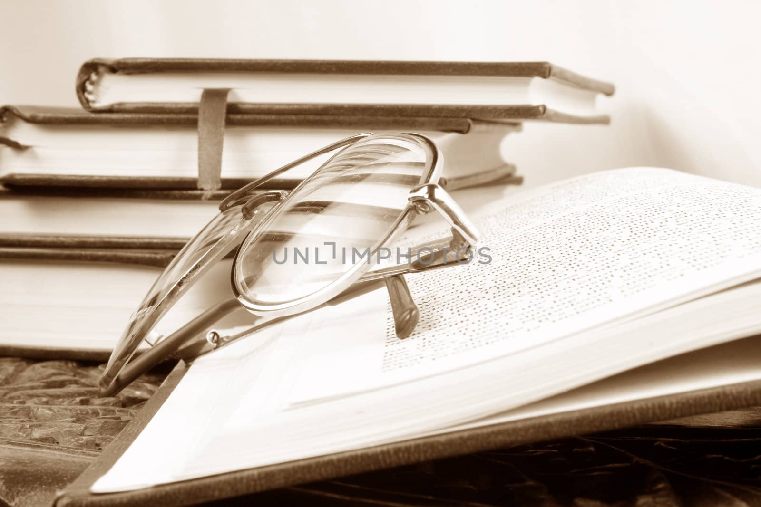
How wide does the leather bookmark strap at (x=211, y=137) measure in mm?
9
How much does the sepia toned book at (x=347, y=89) measure along its longest side in mm?
196
Find the distance between the reading glasses at (x=304, y=224) and the sepia toned book at (x=347, y=89). (in mm)
81
Could you estimate how far the sepia toned book at (x=347, y=89) is from the camera in mm?
356
